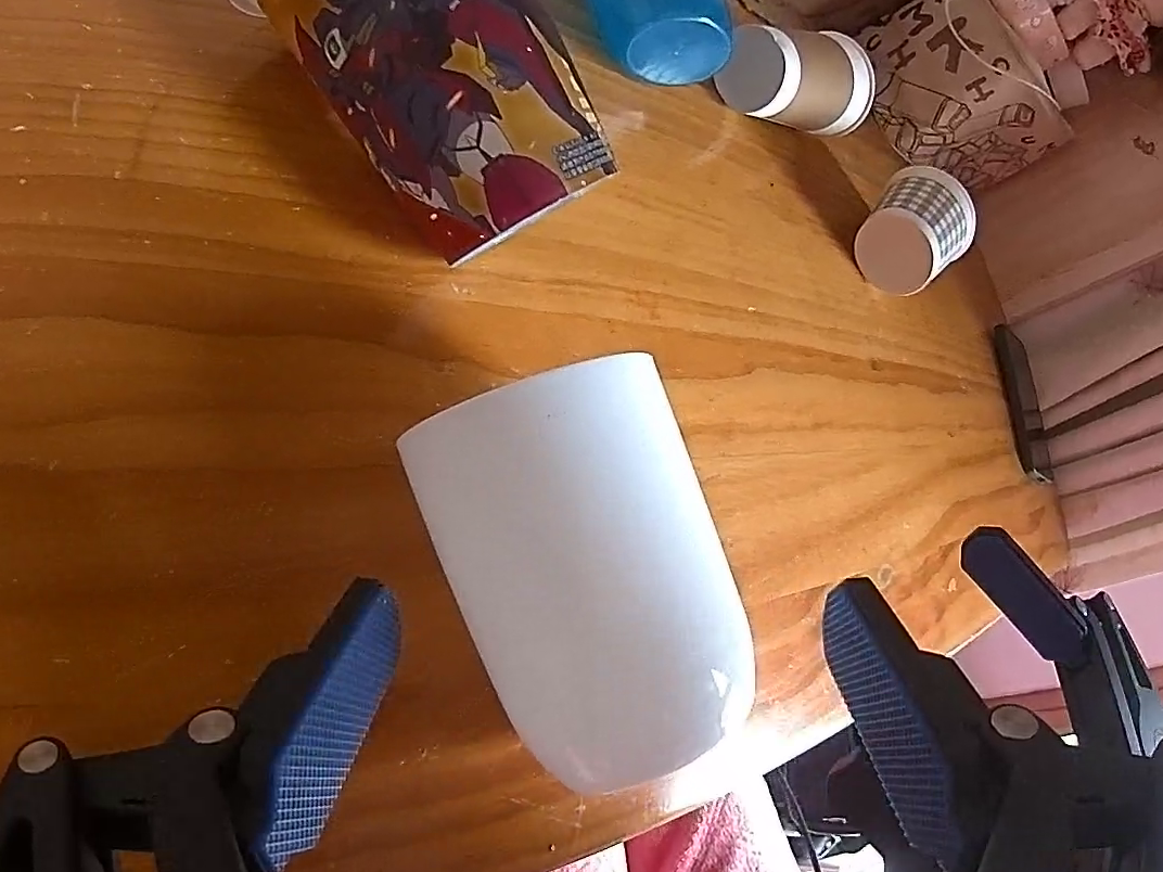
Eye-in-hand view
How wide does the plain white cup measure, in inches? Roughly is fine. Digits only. 2
